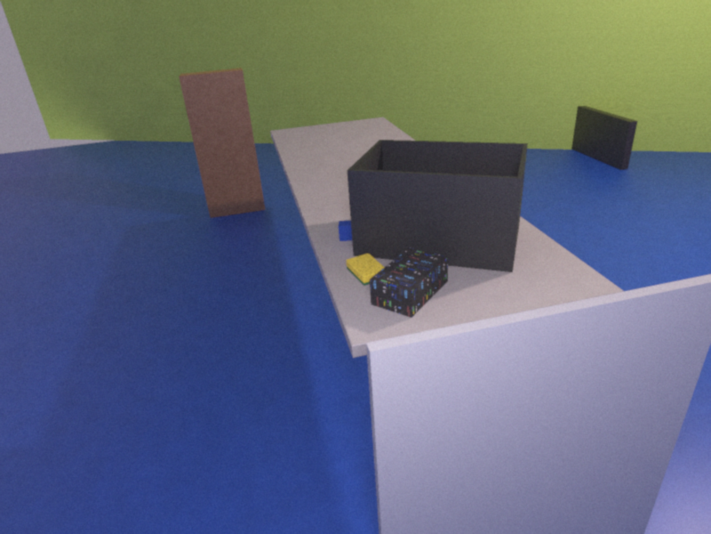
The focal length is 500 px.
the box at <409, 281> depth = 39.2 inches.
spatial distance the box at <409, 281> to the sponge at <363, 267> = 6.7 inches.
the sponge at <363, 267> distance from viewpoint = 44.8 inches.
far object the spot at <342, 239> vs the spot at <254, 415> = The spot at <254, 415>.
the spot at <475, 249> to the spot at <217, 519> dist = 37.8 inches.
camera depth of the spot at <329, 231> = 54.2 inches.
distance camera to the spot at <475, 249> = 44.4 inches.
